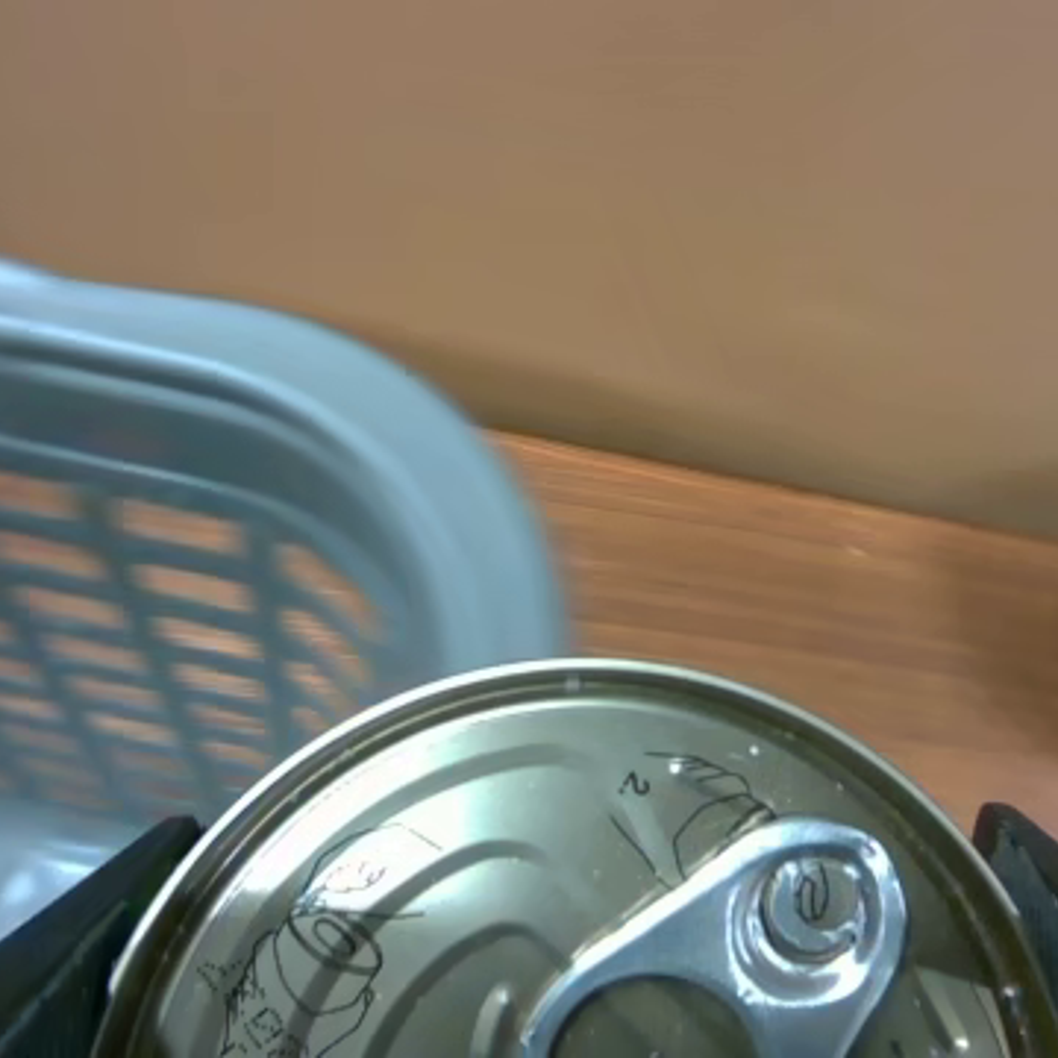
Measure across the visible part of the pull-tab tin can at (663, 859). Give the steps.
True size ≈ 6.7 cm
Opposite edges: (189, 859), (980, 859)
Size in pixels = 980 − 189 = 791 px
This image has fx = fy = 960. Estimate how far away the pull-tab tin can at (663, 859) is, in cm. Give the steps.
Distance from the camera = focal length × true size ÷ size in pixels = 960 × 6.7 ÷ 791 = 8.1 cm
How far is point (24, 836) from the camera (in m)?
0.34
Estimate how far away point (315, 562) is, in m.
0.19
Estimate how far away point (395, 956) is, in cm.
7.7
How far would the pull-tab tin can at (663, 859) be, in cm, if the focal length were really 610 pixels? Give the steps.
Distance from the camera = focal length × true size ÷ size in pixels = 610 × 6.7 ÷ 791 = 5.2 cm
